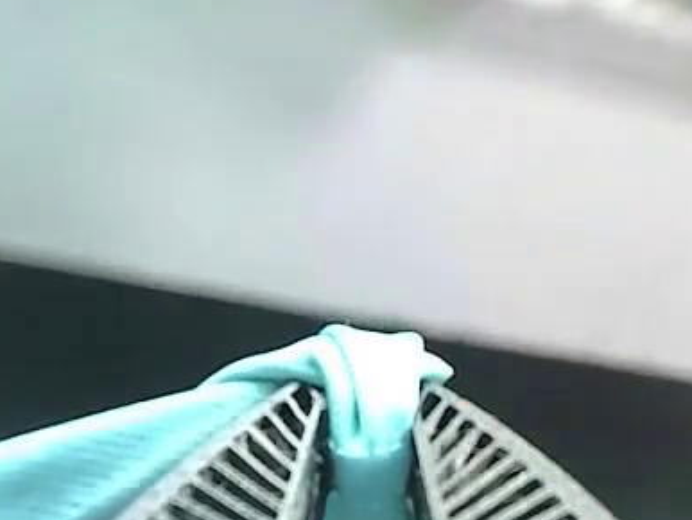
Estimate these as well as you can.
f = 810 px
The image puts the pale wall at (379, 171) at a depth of 44.9 cm.
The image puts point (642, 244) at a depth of 48.4 cm.
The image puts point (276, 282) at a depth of 52.7 cm.
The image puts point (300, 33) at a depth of 38.7 cm.
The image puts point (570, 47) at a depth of 38.6 cm.
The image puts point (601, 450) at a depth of 51.0 cm.
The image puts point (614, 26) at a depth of 37.6 cm.
